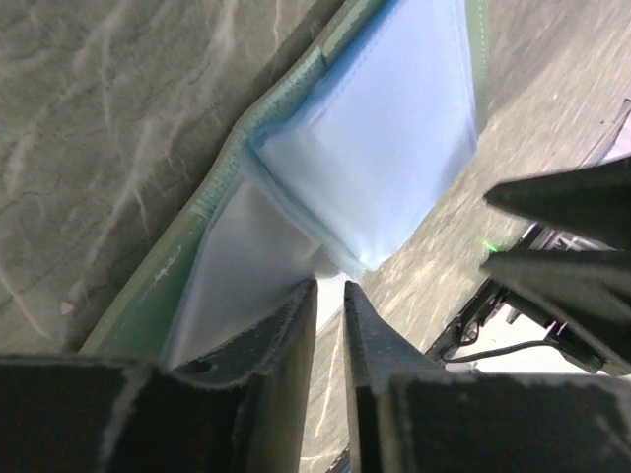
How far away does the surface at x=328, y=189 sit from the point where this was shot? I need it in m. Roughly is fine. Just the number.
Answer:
0.12
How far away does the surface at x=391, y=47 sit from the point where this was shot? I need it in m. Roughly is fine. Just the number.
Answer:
0.10
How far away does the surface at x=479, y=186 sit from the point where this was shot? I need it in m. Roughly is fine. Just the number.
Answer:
0.24
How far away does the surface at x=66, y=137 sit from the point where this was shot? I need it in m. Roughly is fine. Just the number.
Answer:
0.07
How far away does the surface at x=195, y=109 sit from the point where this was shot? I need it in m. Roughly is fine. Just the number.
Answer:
0.09
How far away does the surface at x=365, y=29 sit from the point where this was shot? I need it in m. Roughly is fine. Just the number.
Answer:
0.10
